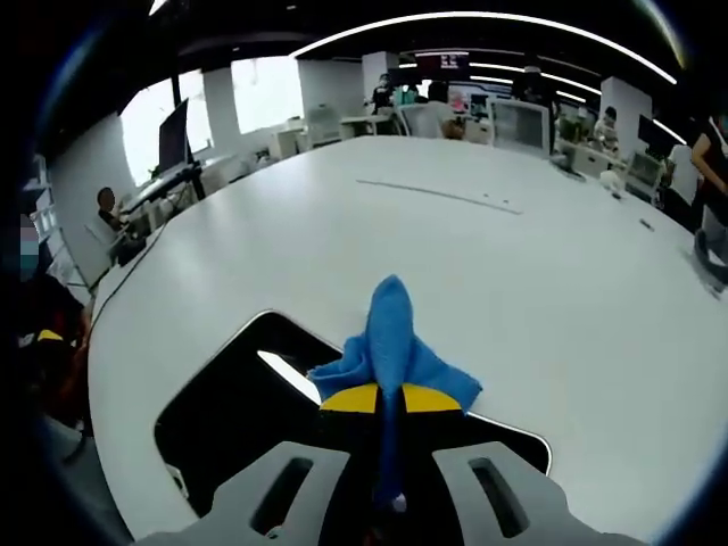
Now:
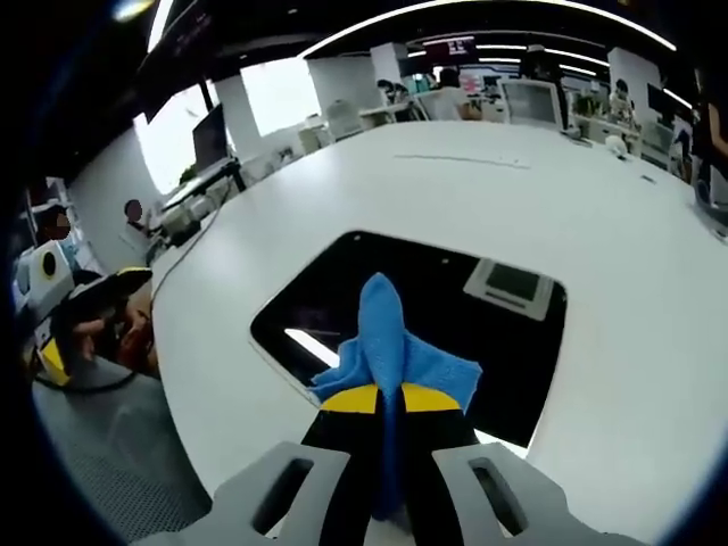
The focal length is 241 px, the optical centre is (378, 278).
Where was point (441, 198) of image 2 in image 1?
[403, 261]
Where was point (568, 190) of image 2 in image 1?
[568, 252]
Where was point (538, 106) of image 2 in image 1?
[526, 129]
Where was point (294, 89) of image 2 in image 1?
[280, 88]
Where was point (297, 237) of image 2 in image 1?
[216, 299]
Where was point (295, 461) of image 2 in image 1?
on the gripper
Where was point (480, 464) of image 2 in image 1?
on the gripper
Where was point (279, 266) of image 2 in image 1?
[190, 344]
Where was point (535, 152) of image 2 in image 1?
[526, 189]
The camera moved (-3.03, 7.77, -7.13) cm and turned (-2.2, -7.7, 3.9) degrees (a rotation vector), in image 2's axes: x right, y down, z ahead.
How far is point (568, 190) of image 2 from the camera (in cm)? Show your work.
Same point in image 1: (568, 252)
Lens distortion: too large to triangulate
Estimated depth: about 26.5 cm
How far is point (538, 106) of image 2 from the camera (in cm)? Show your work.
Same point in image 1: (526, 129)
Lens distortion: too large to triangulate
Estimated depth: about 102.4 cm
